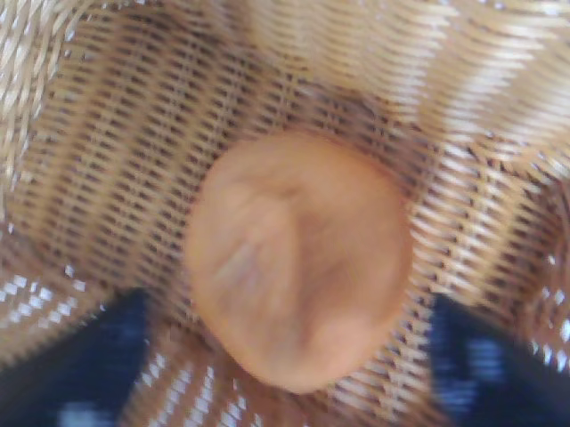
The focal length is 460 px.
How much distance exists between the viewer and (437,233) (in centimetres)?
17.5

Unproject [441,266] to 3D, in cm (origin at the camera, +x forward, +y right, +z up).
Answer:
(17.5, 5.8, -2.4)

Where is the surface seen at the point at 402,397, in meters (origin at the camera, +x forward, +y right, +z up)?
(0.174, 0.043, -0.073)

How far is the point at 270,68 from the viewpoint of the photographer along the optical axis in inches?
7.21

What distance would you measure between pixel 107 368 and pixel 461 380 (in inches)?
2.56

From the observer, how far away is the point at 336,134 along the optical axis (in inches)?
7.06

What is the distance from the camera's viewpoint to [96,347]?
8.7 centimetres

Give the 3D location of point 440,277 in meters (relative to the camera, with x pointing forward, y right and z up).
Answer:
(0.175, 0.058, -0.028)

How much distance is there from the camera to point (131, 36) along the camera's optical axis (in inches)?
7.40

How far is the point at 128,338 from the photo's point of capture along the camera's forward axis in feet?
0.302

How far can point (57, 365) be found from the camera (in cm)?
8.0

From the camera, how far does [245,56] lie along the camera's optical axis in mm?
184

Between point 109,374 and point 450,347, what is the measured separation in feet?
0.214

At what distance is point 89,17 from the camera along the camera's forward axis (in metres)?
0.189
